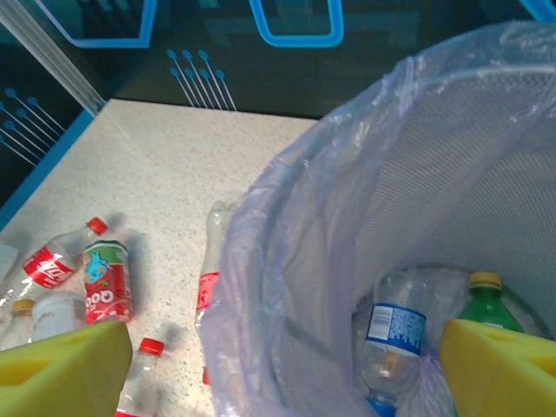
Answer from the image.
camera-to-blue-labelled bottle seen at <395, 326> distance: 0.346 m
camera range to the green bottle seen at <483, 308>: 0.354 m
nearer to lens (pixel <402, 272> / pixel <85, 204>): Pixel <402, 272>
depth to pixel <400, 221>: 0.318 m
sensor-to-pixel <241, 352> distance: 0.130 m
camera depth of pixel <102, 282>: 0.477 m
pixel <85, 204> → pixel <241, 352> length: 0.646 m
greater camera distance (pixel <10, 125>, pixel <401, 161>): Pixel <10, 125>
